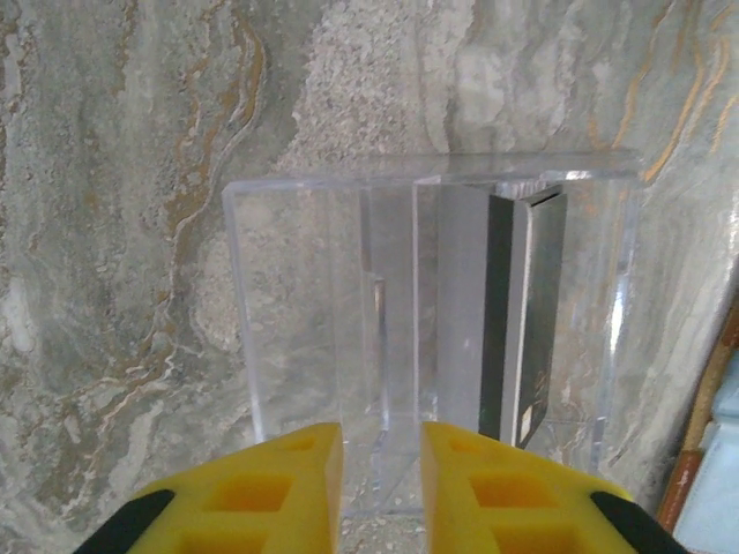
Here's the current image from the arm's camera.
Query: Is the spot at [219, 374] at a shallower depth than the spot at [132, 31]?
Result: Nope
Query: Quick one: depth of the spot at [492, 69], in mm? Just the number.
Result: 148
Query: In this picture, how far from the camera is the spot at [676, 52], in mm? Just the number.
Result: 138
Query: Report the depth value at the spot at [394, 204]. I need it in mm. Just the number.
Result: 166
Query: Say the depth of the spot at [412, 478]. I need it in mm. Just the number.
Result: 203
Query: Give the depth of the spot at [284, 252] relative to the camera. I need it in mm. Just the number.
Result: 180
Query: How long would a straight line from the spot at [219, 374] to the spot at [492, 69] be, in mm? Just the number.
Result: 165
